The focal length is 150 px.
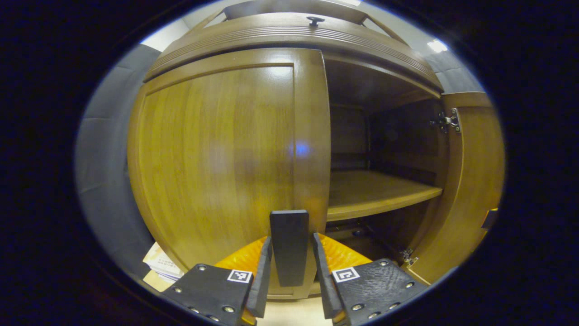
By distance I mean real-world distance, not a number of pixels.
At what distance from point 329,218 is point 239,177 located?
10.7 cm

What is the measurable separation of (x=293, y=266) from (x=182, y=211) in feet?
0.52

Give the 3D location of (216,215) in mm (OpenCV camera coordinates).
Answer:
(-82, 65, 138)

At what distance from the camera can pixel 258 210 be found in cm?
14.1

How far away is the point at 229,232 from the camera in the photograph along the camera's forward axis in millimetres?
141

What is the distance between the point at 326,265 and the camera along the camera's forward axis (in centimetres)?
7.7

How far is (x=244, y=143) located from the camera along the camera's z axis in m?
0.14

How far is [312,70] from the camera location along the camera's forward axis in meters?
0.13

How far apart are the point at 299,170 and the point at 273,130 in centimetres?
5.1

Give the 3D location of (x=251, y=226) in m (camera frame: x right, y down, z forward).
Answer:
(-0.042, 0.078, 0.142)

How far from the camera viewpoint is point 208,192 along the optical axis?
0.13 m

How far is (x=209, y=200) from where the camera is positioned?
0.14 m

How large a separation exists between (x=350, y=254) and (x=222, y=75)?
0.790 ft

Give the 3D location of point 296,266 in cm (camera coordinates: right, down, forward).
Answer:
(0.9, 13.9, 13.0)

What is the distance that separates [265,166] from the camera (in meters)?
0.14

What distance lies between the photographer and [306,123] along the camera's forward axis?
0.437 feet

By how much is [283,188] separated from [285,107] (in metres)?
0.09

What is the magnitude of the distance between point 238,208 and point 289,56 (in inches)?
8.06
